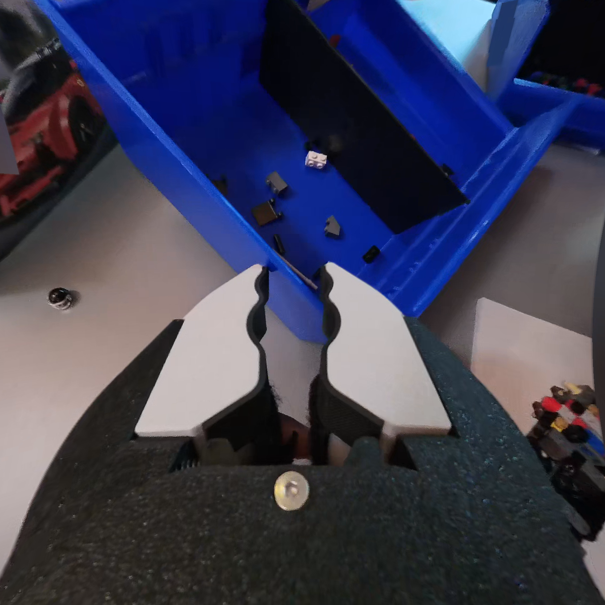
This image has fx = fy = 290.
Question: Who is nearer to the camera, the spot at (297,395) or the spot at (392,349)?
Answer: It looks like the spot at (392,349) is nearer.

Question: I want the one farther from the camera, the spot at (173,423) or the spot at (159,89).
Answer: Looks like the spot at (159,89).

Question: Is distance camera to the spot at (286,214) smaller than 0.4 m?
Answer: Yes

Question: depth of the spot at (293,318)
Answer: Estimated at 0.177 m.

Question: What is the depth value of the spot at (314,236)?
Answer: Close to 0.239 m.

